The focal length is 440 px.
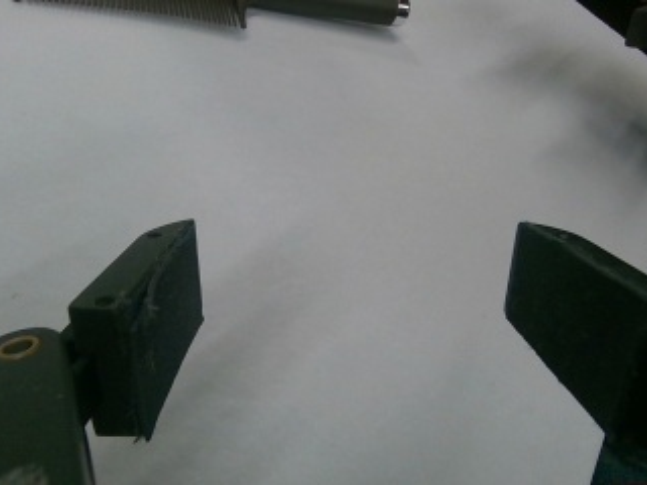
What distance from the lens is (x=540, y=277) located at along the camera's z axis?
94 millimetres

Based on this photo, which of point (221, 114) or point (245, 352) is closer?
point (245, 352)

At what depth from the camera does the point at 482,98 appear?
300 mm

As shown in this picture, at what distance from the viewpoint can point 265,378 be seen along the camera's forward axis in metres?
0.145

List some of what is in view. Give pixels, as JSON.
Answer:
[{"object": "comb", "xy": [290, 7]}]

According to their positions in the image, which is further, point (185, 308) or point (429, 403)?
point (429, 403)

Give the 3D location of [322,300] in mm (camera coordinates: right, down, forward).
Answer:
(-1, 22, 169)

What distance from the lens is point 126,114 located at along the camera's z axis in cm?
17.8

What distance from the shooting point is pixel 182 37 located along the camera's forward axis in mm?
217

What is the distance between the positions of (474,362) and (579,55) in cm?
35.2

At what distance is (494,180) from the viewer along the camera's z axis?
0.254m

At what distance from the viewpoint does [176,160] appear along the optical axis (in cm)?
17.6

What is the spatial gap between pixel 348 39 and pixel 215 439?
24.2cm

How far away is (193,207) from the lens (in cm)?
16.8

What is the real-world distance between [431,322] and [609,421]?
107 mm

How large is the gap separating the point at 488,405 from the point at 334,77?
184 mm

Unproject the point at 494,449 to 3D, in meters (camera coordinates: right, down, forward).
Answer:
(0.063, 0.077, 0.163)

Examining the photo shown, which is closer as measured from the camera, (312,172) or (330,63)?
(312,172)
